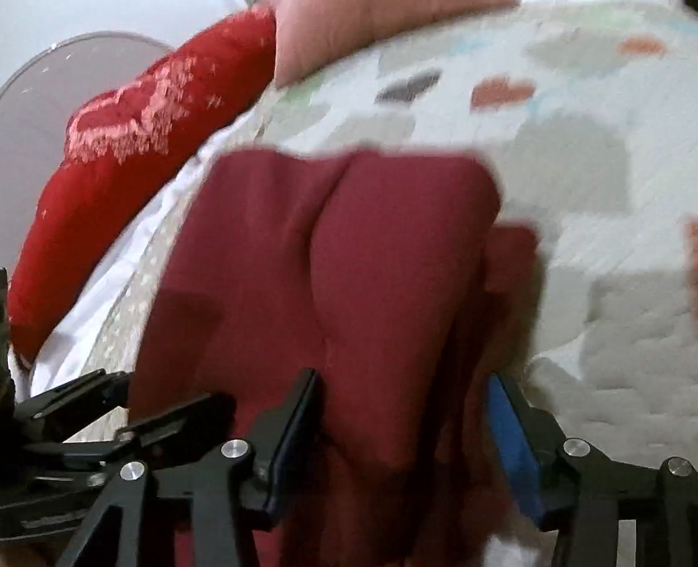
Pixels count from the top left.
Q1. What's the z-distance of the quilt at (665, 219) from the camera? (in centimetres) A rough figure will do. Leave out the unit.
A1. 14

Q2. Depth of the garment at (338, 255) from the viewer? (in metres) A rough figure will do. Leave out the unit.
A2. 0.14

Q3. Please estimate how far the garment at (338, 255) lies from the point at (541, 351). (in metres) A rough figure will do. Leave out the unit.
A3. 0.10

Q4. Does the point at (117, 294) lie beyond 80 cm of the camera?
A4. no

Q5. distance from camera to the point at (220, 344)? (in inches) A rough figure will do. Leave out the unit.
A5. 6

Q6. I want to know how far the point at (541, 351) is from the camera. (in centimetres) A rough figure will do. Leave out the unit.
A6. 14

